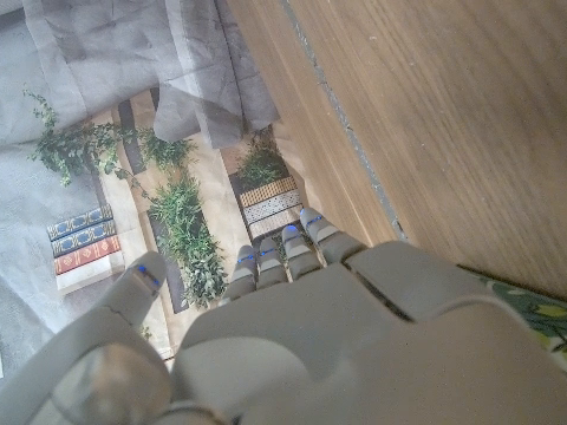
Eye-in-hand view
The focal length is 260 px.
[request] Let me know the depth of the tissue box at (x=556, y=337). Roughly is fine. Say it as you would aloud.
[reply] one hundred twenty-seven millimetres
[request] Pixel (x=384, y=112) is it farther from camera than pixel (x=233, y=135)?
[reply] no
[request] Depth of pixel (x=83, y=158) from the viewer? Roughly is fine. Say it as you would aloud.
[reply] five hundred twenty-two millimetres
